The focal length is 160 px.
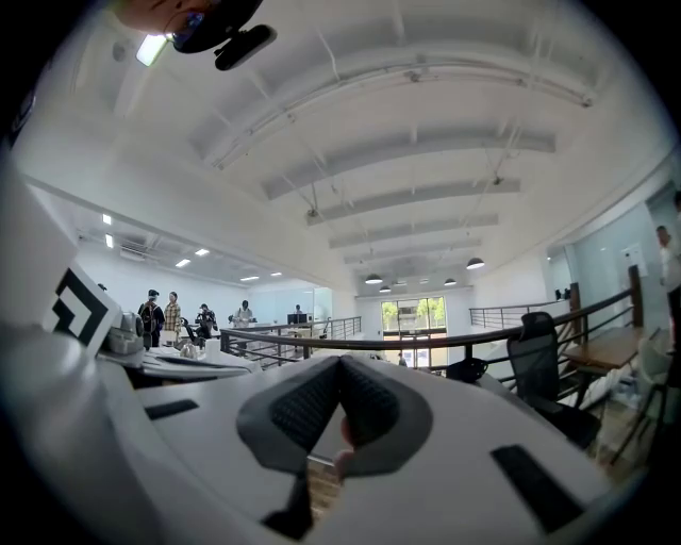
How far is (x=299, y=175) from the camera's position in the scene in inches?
101.96

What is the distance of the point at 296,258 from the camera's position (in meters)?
3.824

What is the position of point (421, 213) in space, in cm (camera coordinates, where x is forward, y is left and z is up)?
(397.7, -214.6, 168.3)

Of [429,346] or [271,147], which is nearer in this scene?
[429,346]

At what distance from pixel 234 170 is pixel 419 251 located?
5.788 m

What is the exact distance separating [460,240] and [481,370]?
547.3cm

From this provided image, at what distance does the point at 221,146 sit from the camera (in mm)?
1497

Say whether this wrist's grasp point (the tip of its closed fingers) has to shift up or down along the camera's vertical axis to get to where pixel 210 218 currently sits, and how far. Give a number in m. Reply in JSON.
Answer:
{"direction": "up", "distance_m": 0.874}

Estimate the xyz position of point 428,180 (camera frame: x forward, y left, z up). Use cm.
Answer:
(287.2, -179.2, 199.8)

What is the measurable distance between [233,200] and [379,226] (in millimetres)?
3799

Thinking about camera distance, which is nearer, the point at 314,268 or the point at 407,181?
the point at 407,181

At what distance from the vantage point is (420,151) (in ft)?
6.414

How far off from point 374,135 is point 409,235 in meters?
3.269

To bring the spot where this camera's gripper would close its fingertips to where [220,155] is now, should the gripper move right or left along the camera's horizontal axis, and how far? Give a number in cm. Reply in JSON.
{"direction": "left", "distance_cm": 174.0}

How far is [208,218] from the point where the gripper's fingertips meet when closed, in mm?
2751

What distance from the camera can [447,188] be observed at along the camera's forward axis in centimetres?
303.2

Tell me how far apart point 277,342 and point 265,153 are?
267.6cm

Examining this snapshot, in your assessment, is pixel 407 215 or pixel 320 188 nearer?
pixel 320 188

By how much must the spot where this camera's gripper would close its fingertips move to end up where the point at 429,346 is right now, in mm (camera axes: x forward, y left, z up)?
(969, -659, -491)

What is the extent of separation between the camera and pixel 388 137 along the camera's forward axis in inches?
76.66

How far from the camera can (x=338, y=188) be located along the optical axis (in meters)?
3.184

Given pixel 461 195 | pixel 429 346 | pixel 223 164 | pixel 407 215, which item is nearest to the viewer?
pixel 429 346

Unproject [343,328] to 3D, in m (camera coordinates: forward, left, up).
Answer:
(6.220, 0.011, -2.140)

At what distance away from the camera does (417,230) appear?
4.553m

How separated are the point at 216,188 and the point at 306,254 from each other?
8.685 ft

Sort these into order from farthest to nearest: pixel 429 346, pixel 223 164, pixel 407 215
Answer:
pixel 407 215 > pixel 223 164 > pixel 429 346

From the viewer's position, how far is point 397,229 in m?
4.756
